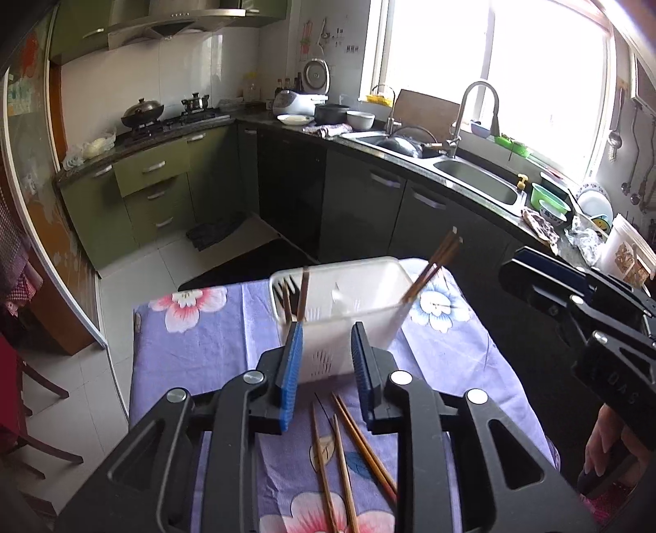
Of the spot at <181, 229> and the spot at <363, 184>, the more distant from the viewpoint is the spot at <181, 229>.
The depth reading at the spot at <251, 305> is 41.4 cm.
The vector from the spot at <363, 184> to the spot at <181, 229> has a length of 139.7 cm.
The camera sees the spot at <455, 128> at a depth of 93.4 cm.
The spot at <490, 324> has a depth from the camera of 78.3 cm.
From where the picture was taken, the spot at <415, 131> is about 111.4 cm away.
